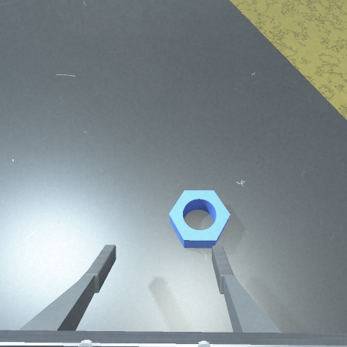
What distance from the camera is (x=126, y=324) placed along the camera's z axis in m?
0.186

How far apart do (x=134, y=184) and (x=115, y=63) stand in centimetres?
16.2

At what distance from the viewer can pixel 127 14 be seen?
0.369 meters

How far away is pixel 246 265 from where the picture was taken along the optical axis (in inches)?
7.91

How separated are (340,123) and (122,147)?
0.210 metres

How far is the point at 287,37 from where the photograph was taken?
64.16 inches

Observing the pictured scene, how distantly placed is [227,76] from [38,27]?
0.836 feet

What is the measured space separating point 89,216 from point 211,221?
0.098 meters

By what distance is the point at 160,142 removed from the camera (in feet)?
0.853

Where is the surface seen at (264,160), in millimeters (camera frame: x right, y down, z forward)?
(81, -11, 245)

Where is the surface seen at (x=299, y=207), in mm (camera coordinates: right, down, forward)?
(102, 27, 222)

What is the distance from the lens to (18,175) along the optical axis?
24.8 centimetres

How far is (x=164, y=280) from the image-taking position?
19.9cm

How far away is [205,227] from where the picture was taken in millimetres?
217

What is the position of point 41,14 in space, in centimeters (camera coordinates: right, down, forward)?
(-17.6, -21.2, 37.5)

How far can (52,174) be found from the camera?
0.247 meters

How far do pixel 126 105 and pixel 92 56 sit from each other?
0.302 feet

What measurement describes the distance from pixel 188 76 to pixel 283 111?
107 mm
